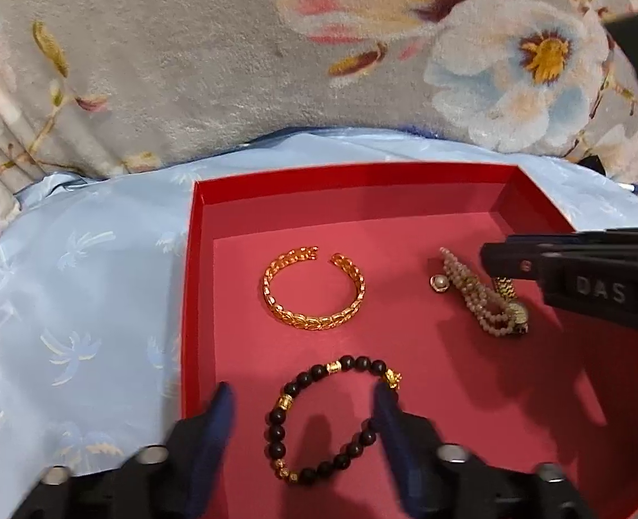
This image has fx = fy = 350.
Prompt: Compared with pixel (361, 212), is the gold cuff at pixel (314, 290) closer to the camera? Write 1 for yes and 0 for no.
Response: 1

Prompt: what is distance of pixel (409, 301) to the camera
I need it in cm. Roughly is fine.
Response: Around 20 cm

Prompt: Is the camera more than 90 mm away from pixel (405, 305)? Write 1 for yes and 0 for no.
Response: 1

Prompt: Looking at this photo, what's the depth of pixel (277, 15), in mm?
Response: Around 237 mm

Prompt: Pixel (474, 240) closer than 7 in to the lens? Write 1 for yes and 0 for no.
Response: 0

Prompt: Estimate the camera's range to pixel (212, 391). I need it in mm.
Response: Around 144 mm

